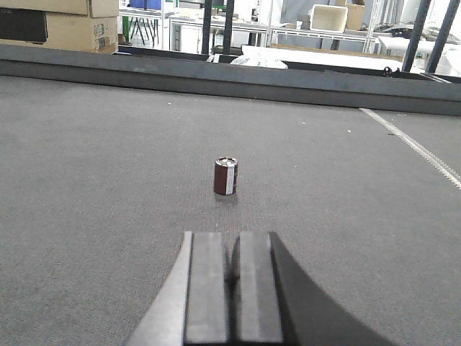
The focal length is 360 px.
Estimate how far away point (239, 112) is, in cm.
81.2
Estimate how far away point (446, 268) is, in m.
0.363
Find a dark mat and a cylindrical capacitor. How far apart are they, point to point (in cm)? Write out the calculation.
Dark mat: pixel (109, 181), depth ≈ 46.9 cm
Cylindrical capacitor: pixel (227, 176), depth ≈ 44.6 cm
Difference in the image plane ≈ 15.5 cm
Depth difference = 46.9 - 44.6 = 2.3 cm
Total distance = sqrt(difference in the image plane^2 + depth difference^2) = sqrt(15.5^2 + 2.3^2) = 15.7 cm
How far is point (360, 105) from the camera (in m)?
0.937
